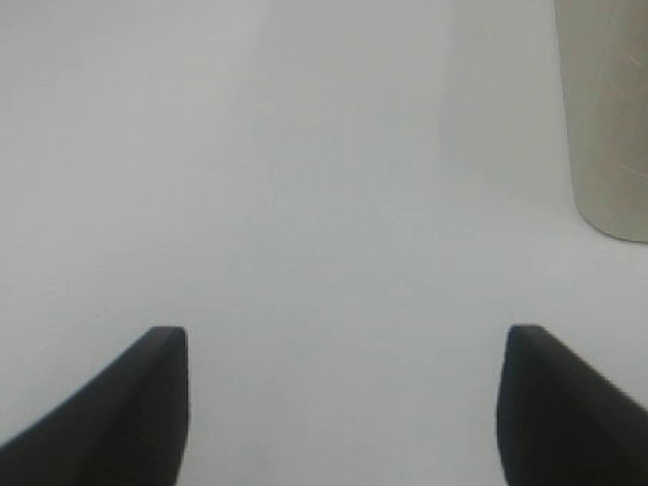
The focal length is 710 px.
farther from camera (the spot at (480, 17) vs the spot at (39, 372)) = the spot at (480, 17)
the spot at (230, 100) depth (from camera) = 521 millimeters
the spot at (549, 404) distance from viewpoint = 99 millimeters
estimated depth of the spot at (504, 158) = 481 millimeters
lens-to-spot at (26, 265) distance = 438 millimeters
measured depth of the spot at (248, 161) = 484 millimeters
distance between the spot at (549, 404) and the spot at (248, 161) = 402 millimeters
